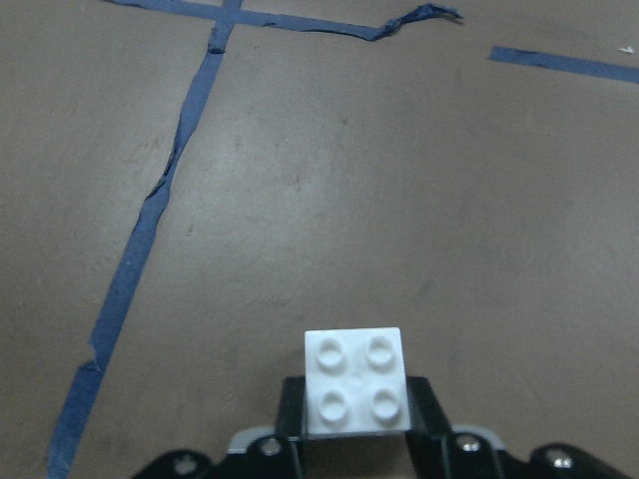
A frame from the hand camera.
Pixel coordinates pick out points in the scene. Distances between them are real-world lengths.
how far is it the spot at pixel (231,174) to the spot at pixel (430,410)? 12.5 centimetres.
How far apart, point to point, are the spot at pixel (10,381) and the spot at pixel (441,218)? 17.5 centimetres.
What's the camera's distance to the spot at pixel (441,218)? 19.5 centimetres.
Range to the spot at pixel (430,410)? 13.3 centimetres.
